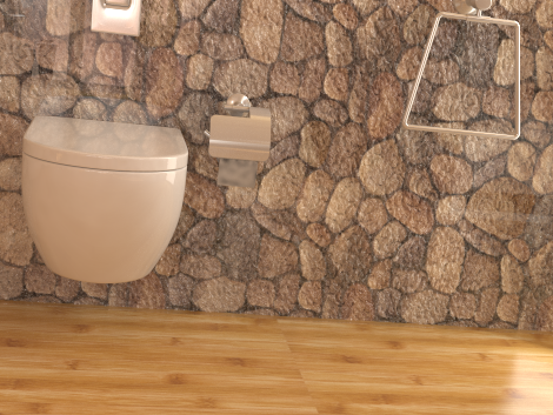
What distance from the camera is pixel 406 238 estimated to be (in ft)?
9.60

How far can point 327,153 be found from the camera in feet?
9.32

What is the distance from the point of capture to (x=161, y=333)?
2.71 m

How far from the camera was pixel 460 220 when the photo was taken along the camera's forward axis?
9.64ft

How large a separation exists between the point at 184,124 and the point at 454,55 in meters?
0.75

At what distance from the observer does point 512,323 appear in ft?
9.95

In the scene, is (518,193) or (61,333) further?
(518,193)

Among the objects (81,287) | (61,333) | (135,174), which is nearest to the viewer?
(135,174)

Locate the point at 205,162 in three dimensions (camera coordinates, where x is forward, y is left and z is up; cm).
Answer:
(280, 19, 12)

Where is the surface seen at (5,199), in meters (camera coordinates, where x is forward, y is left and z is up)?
(2.75, 0.70, 0.02)

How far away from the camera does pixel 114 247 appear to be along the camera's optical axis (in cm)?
237

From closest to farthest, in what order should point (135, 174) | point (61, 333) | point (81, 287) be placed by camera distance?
point (135, 174) → point (61, 333) → point (81, 287)

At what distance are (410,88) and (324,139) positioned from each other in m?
0.27

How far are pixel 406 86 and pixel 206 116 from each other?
55cm

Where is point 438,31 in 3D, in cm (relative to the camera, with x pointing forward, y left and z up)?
(281, -43, 47)

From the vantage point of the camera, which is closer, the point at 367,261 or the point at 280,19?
the point at 280,19

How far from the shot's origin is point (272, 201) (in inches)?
112

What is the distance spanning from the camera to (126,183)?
2.27m

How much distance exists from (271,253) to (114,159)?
744mm

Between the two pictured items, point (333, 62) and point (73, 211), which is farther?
point (333, 62)

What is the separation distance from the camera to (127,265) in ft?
8.02

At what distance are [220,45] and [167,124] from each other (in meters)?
0.25

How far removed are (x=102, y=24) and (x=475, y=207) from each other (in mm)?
1128
